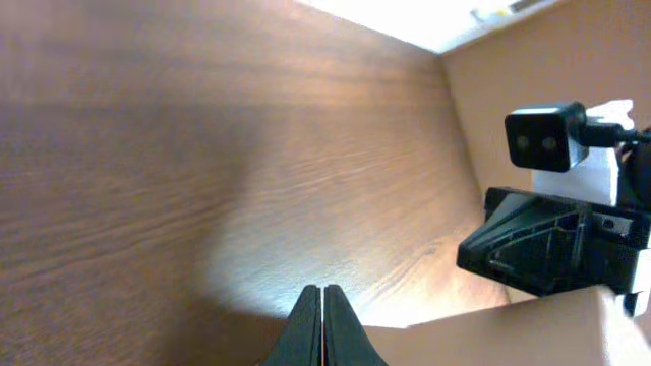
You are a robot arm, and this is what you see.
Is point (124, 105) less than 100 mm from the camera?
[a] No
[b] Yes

a

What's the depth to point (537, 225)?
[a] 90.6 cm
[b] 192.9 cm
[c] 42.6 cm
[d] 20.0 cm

d

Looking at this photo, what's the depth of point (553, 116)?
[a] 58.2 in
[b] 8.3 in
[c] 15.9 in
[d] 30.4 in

b

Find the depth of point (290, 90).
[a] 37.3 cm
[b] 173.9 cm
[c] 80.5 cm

a

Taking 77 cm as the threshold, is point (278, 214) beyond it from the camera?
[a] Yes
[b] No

b

